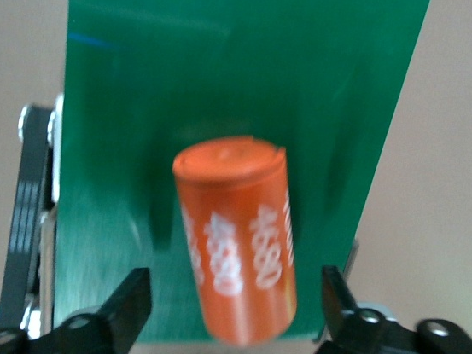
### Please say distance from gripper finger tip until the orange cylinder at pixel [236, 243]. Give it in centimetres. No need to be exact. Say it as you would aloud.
five centimetres

